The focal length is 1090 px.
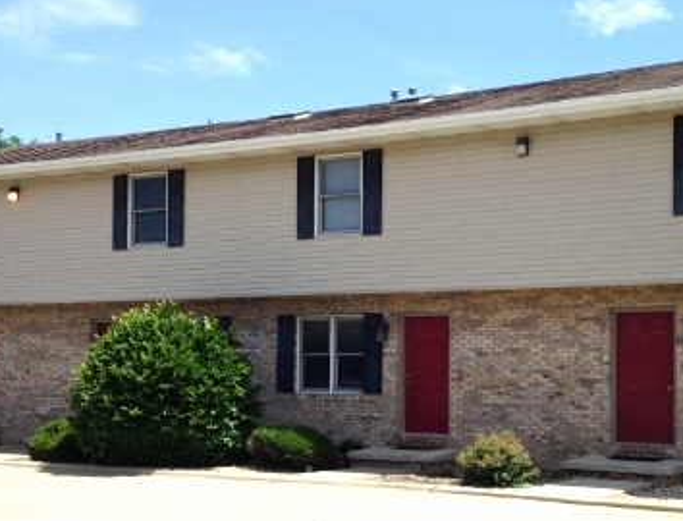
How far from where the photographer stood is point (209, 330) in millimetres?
17508

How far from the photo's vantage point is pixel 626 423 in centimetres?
1550

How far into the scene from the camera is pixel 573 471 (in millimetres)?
15364

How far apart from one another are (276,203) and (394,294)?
2718mm

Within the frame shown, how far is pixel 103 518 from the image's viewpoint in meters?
12.2

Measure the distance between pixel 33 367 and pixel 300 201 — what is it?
6852mm

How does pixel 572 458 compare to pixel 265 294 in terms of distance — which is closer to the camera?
pixel 572 458

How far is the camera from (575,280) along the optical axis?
15.5m

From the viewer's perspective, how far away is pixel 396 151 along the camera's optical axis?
1748cm

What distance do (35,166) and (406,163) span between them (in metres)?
7.56

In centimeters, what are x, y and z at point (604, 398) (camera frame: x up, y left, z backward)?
(-200, -382, -1553)

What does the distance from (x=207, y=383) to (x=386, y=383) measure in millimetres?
2891

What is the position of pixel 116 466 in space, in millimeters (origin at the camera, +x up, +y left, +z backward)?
(-3281, 3586, -17350)

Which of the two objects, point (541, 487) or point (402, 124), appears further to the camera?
point (402, 124)

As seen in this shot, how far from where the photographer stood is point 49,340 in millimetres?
21269

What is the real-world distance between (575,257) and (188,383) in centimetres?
613

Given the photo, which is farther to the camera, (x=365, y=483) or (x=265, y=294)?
(x=265, y=294)

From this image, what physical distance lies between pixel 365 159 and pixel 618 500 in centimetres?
735

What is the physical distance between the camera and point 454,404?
16.9 metres

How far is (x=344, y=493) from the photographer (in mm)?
14226

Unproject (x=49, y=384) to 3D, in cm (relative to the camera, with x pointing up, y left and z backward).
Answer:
(-241, 564, -2119)
